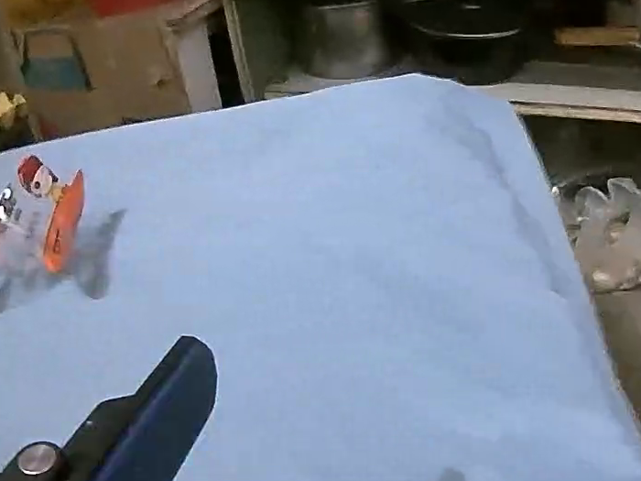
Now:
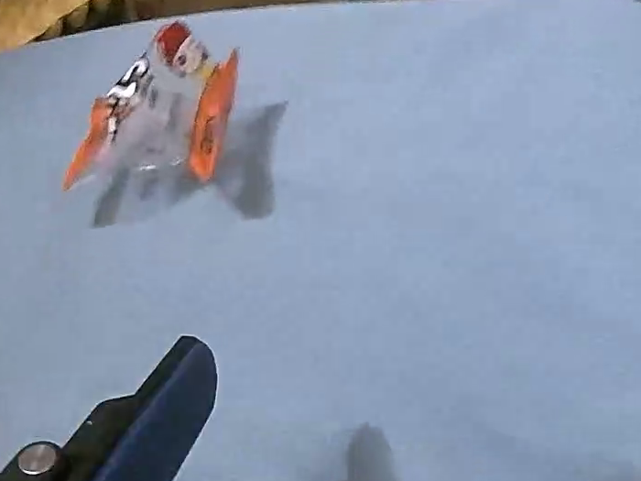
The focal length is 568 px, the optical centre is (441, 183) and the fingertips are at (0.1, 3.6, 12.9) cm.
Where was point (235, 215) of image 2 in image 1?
[88, 298]
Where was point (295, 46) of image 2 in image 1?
[132, 161]
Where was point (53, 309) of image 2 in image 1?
out of view
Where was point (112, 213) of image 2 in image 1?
[4, 303]
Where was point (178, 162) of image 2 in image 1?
[42, 263]
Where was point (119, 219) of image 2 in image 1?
[9, 307]
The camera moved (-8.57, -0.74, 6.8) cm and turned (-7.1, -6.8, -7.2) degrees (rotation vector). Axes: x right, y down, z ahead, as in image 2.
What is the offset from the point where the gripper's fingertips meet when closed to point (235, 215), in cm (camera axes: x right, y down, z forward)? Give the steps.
Same point in image 1: (88, 298)
Lens distortion: too large to triangulate
Depth ≈ 22.9 cm
Right of the camera ≈ -8.7 cm
Down from the camera ≈ 1.4 cm
From the fingertips = (right, down, depth) − fingertips = (-8.7, 1.4, 22.9) − (0.1, 3.6, 12.9) = (-8.8, -2.2, 10.0) cm
Would closing now pinch that exact spot? no
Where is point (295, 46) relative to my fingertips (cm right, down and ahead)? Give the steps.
Same point in image 1: (132, 161)
Lens distortion: too large to triangulate
Depth ≈ 34.0 cm
Right of the camera ≈ -9.2 cm
Down from the camera ≈ -8.6 cm
From the fingertips = (right, down, depth) − fingertips = (-9.2, -8.6, 34.0) − (0.1, 3.6, 12.9) = (-9.3, -12.2, 21.1) cm
Would closing now pinch that exact spot? no
